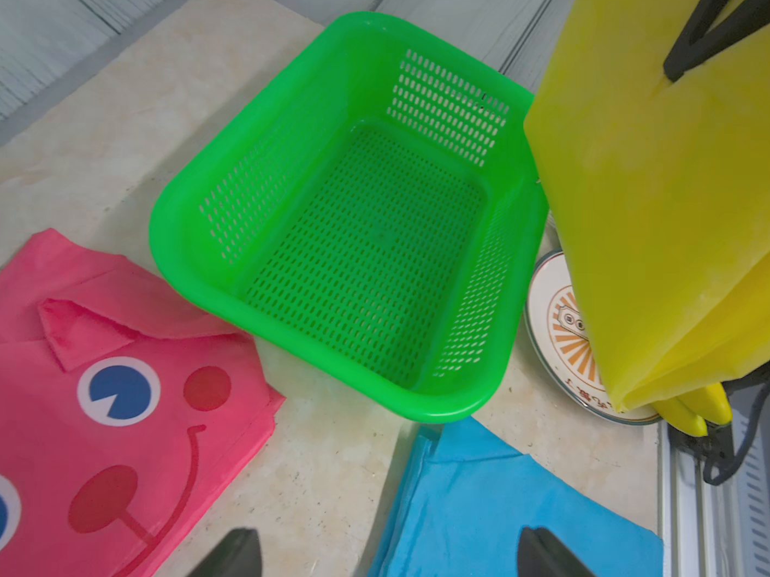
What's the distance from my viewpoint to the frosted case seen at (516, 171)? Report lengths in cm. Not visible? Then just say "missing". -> missing
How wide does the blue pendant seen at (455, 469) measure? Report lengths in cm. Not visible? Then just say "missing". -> missing
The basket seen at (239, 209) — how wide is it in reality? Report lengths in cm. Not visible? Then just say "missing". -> 26.2 centimeters
